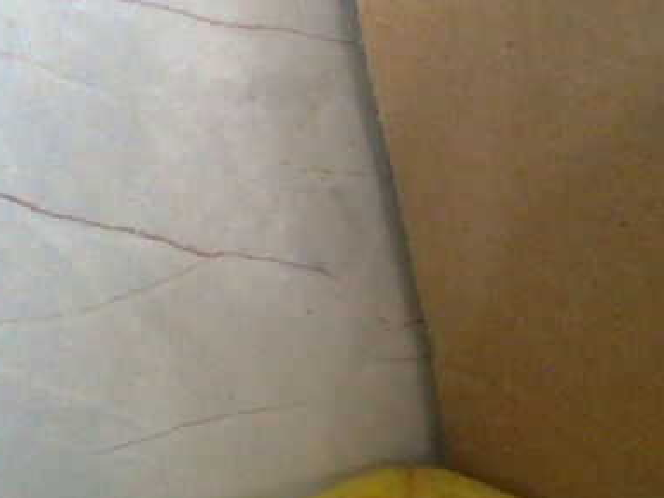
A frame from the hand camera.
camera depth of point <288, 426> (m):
0.084
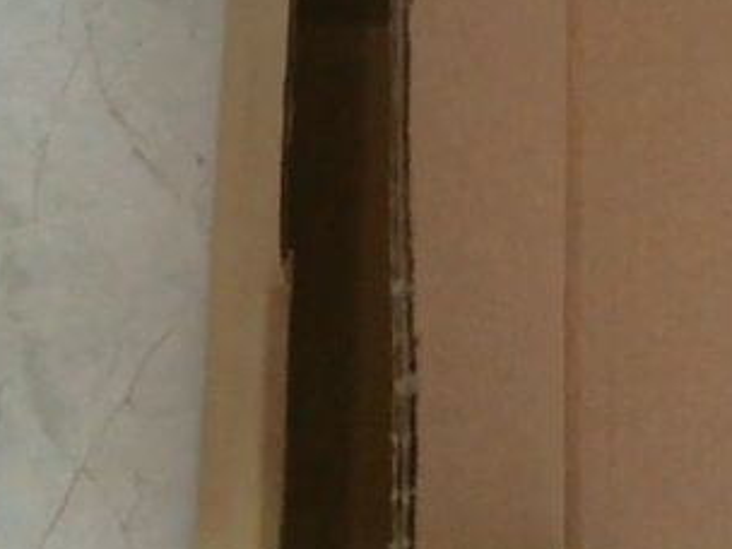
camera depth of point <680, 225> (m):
0.109
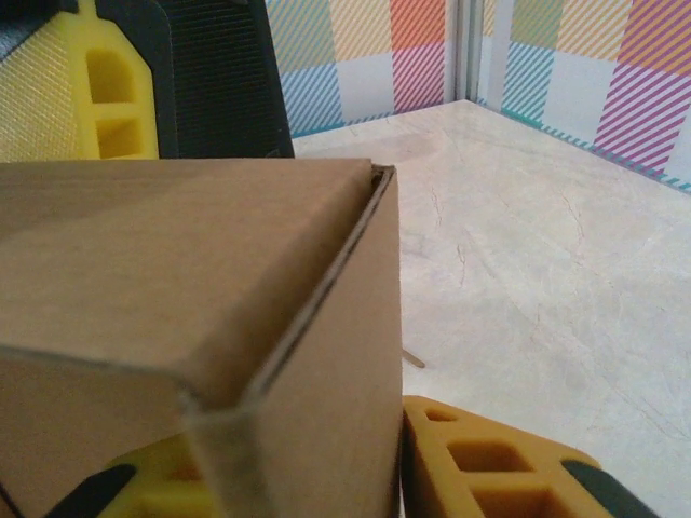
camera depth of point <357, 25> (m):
0.588
